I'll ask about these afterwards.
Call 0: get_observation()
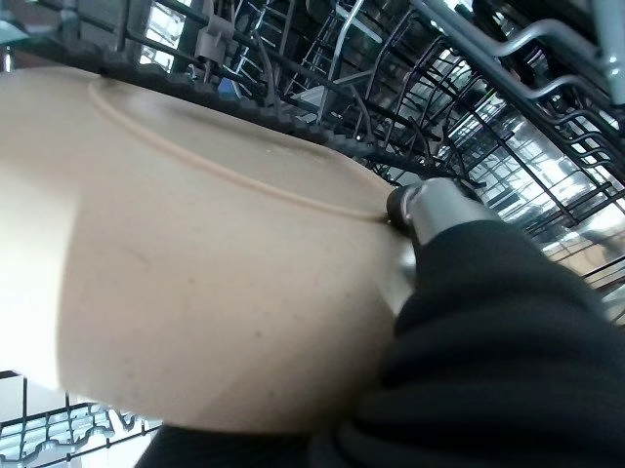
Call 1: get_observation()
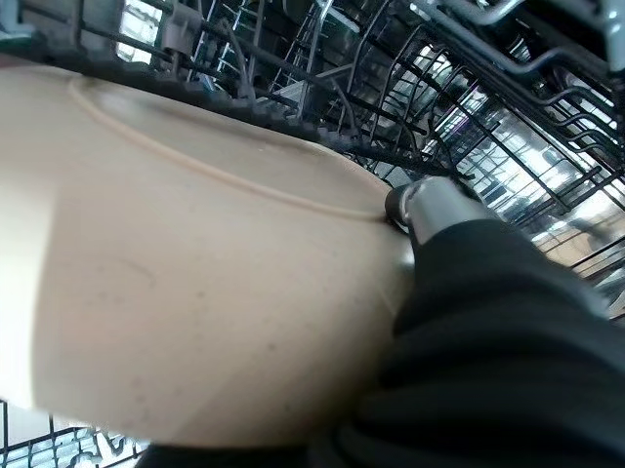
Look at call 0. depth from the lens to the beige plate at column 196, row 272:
6.0 centimetres
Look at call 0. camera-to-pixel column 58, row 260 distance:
5.6 centimetres
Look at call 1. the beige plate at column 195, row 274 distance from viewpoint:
6.0 centimetres
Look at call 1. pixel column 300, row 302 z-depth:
6.5 centimetres
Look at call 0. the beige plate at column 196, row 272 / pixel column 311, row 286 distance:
2.4 centimetres
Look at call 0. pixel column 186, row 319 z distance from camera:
5.8 centimetres
